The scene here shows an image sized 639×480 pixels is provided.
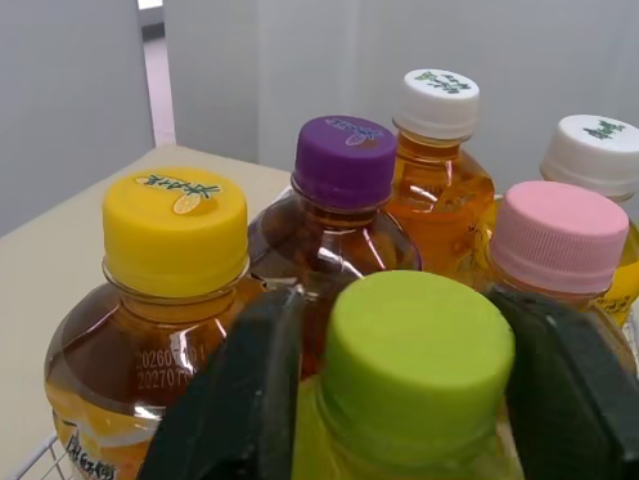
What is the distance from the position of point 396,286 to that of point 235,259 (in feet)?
0.156

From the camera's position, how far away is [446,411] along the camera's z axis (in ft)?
0.231

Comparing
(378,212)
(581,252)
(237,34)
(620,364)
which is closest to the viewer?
(620,364)

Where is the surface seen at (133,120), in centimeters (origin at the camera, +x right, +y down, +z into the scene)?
(-32.1, -20.5, 89.5)

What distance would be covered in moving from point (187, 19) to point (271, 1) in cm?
14.7

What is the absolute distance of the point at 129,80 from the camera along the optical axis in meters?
0.871

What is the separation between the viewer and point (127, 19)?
0.842 m

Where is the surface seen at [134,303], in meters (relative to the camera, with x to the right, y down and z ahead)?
(-0.042, 0.015, 0.118)

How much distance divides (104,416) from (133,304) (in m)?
0.028

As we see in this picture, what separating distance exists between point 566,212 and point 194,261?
0.087m

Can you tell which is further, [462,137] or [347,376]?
[462,137]

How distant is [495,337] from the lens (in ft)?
0.255

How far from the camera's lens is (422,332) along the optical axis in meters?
0.078

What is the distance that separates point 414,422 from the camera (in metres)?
0.072

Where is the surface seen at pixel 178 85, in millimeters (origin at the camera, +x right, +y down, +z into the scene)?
(-247, -269, 906)

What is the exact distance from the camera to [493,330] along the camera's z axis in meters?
0.079

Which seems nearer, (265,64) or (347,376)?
(347,376)

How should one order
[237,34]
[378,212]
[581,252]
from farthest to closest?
[237,34]
[378,212]
[581,252]

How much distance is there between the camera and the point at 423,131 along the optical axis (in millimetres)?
185

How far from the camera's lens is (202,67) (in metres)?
0.877

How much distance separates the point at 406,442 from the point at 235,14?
0.857 meters
